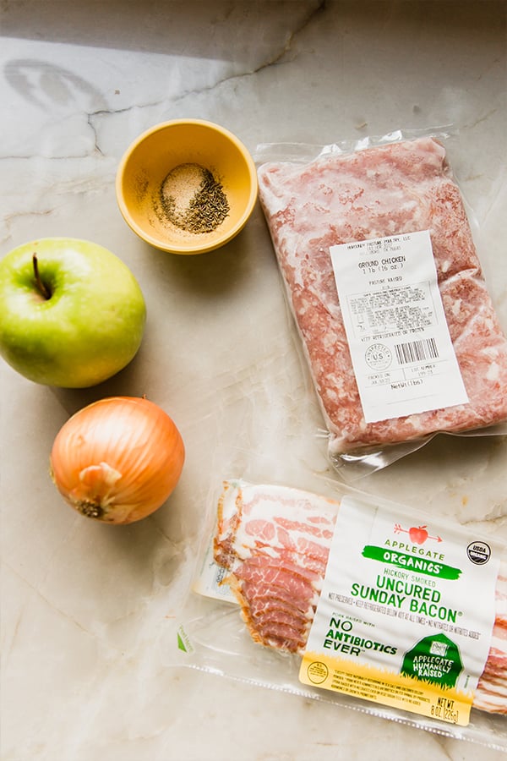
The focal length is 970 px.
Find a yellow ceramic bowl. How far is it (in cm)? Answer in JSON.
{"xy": [187, 187], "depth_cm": 60.8}
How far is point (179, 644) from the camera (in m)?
0.594
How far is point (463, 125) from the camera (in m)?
0.626
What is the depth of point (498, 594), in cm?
57.4
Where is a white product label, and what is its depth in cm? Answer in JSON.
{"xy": [404, 613], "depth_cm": 57.1}
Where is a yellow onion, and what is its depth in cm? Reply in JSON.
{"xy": [117, 459], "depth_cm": 54.6}
